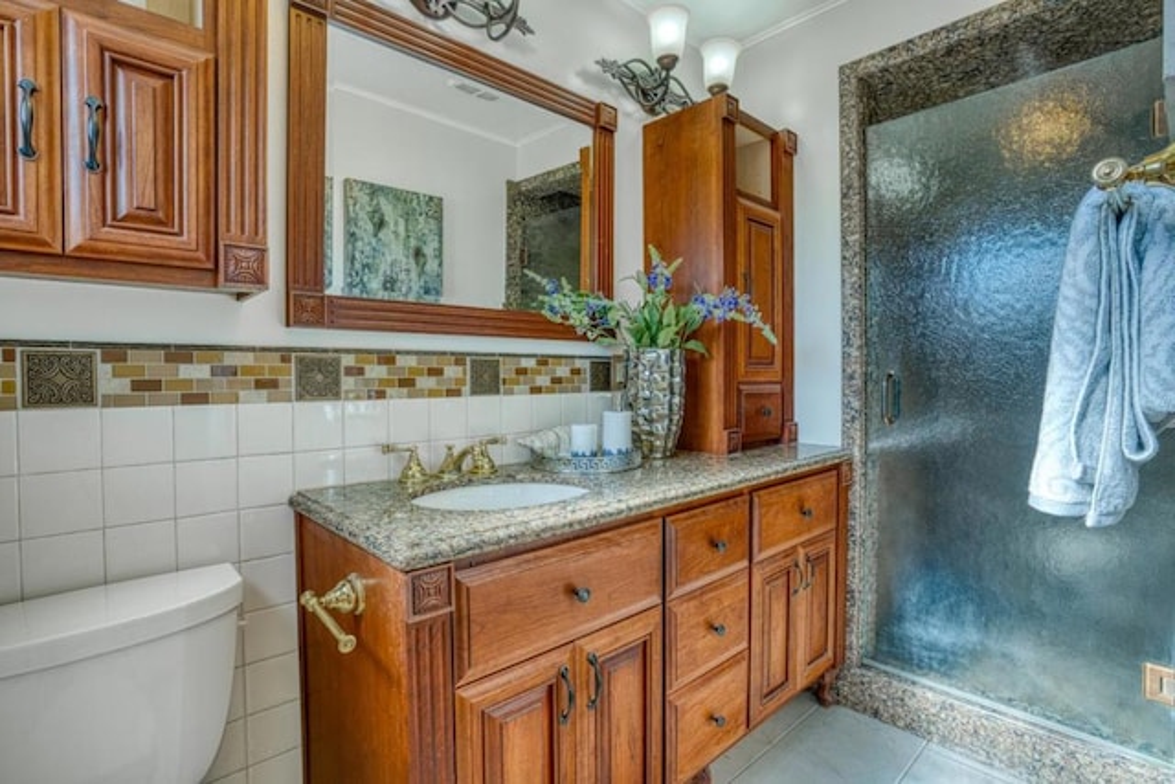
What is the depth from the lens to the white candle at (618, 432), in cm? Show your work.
Edge pixels: (617, 410), (617, 454)
Physical size across the line of sight ≈ 12.9 cm
Size in pixels = 454 - 410 = 44 px
Focal length ≈ 580 px
Depth = focal length * physical size / size in pixels = 580 * 12.9 / 44 = 170.0 cm
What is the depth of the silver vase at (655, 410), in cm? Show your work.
Edge pixels: (654, 347), (654, 459)
Physical size across the line of sight ≈ 35.0 cm
Size in pixels = 459 - 347 = 112 px
Depth = focal length * physical size / size in pixels = 580 * 35.0 / 112 = 181.2 cm
